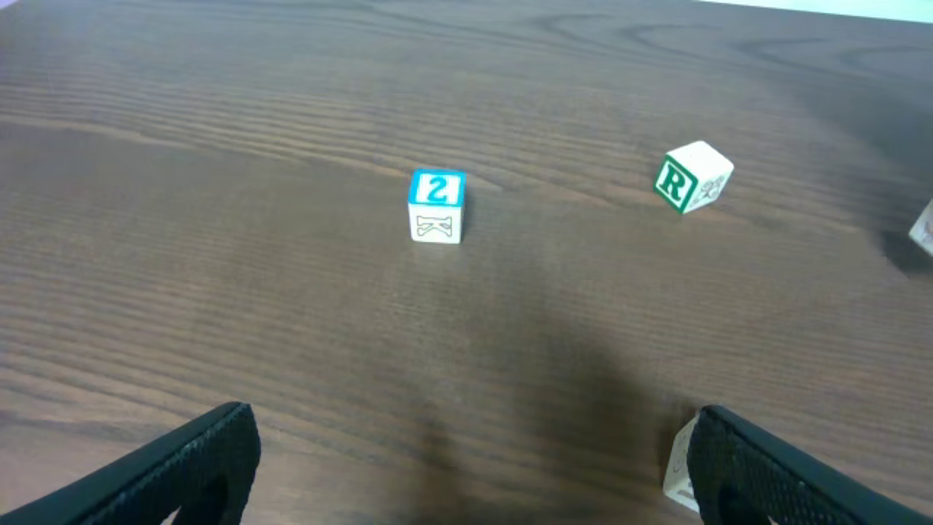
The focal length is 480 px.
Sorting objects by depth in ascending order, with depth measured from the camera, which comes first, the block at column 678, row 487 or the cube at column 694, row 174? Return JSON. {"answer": "the block"}
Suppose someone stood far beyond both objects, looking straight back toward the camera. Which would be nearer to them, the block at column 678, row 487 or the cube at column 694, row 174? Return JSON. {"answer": "the cube"}
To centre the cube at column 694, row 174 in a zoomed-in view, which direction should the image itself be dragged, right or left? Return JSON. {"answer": "left"}
